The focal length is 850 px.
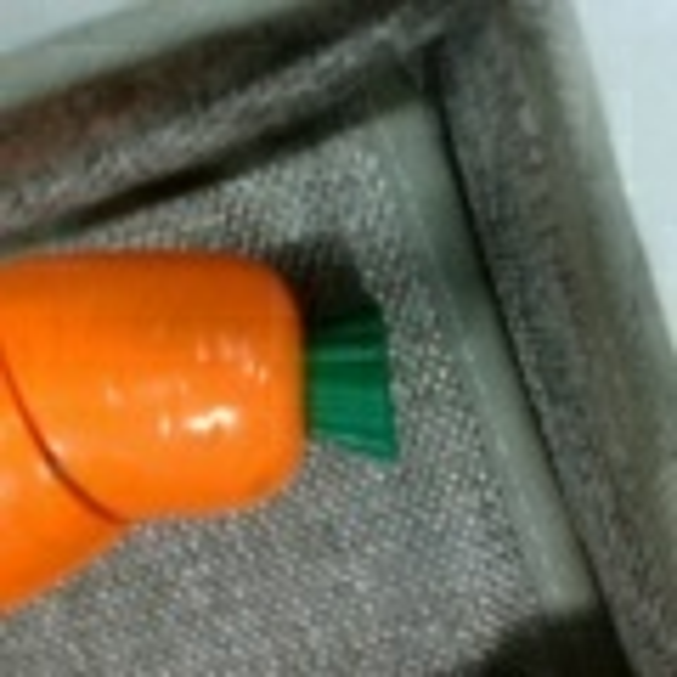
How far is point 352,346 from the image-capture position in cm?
10.2

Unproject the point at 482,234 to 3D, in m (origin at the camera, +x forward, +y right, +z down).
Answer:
(0.118, 0.016, -0.018)

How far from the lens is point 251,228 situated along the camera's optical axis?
122 millimetres

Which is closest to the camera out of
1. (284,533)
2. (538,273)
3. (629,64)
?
(629,64)

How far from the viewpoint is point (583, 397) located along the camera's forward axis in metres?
0.10

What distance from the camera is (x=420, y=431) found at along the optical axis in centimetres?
12.8

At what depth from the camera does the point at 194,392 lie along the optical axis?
95 mm

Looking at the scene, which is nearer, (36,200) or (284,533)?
(36,200)

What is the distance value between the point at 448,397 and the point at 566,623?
4.2 cm

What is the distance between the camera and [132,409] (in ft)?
0.31

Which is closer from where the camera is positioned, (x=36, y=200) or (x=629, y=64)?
(x=629, y=64)

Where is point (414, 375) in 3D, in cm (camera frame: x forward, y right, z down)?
(12.6, 0.7, 0.1)

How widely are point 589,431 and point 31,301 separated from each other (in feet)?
0.21

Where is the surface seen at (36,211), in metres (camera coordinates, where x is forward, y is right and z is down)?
(0.104, -0.040, -0.019)

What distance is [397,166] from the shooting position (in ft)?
0.40

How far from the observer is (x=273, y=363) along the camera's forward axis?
98mm

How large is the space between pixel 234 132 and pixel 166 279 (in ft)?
0.06

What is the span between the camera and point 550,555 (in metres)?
0.13

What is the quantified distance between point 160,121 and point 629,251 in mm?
50

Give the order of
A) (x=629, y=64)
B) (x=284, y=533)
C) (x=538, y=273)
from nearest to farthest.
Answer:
(x=629, y=64) → (x=538, y=273) → (x=284, y=533)

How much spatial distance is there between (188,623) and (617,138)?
0.10 metres

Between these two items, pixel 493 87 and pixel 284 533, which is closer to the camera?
pixel 493 87

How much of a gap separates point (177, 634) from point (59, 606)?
18mm
